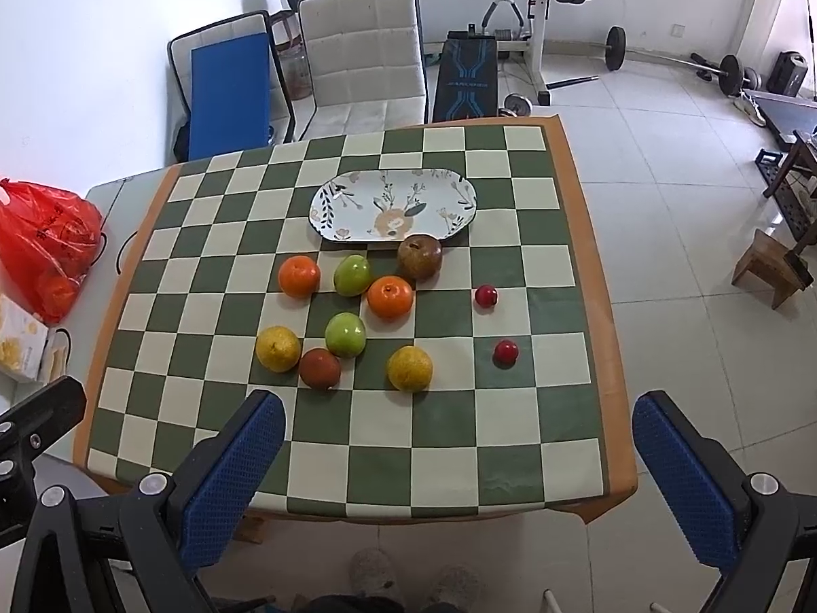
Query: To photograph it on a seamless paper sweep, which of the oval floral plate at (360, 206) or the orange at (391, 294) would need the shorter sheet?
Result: the orange
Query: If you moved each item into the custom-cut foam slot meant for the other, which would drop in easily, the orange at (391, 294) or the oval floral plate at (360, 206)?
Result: the orange
